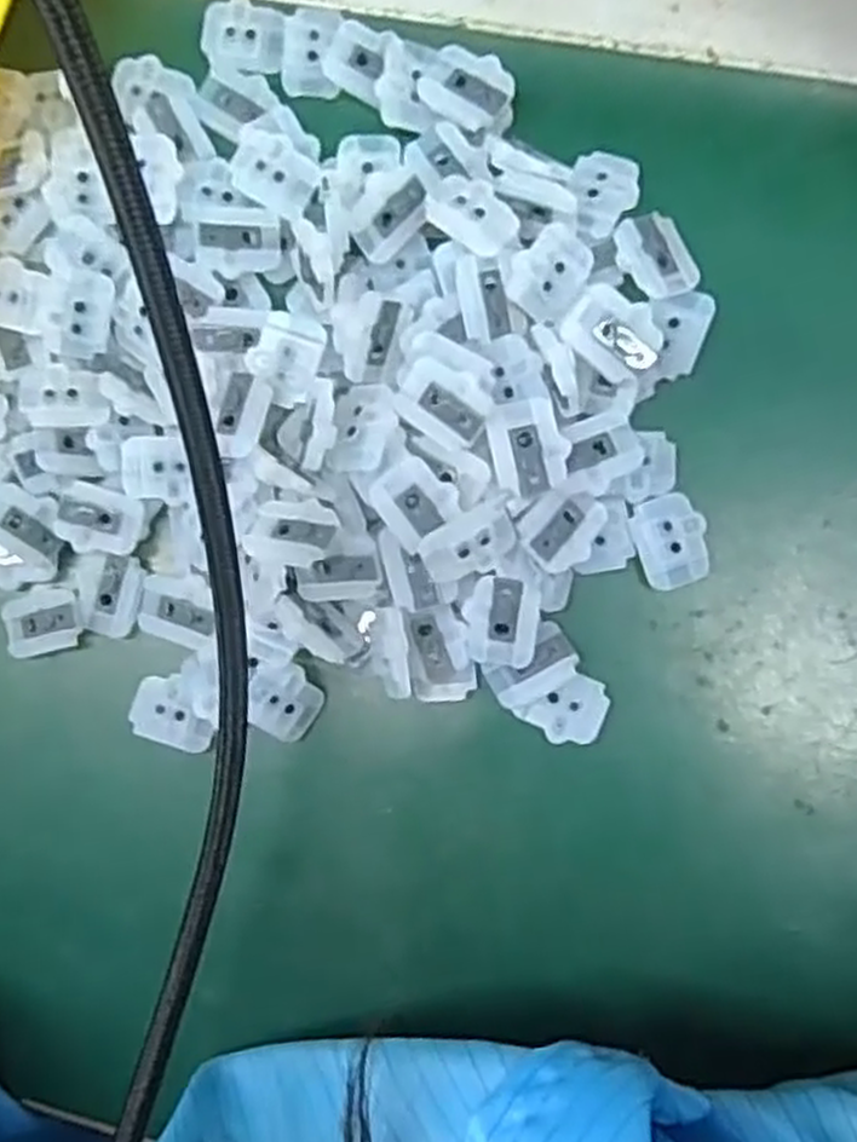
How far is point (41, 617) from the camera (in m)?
0.243
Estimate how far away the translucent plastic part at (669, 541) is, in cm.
22.6
